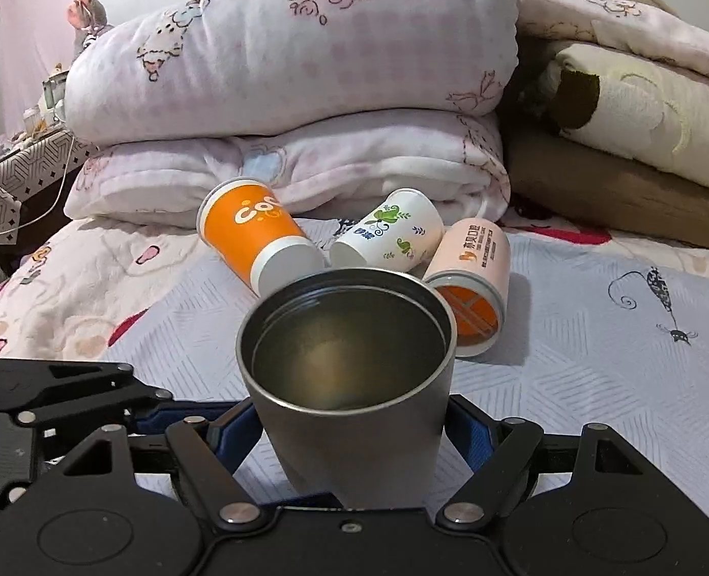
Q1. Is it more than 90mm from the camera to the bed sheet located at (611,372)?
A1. Yes

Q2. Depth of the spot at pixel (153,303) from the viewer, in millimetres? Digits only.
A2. 342

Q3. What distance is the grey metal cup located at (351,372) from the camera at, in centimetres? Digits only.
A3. 14.0

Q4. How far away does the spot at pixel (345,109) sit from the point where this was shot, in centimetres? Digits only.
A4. 38.1

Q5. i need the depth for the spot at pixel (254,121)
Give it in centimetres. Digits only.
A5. 40.1

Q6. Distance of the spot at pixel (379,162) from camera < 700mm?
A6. Yes

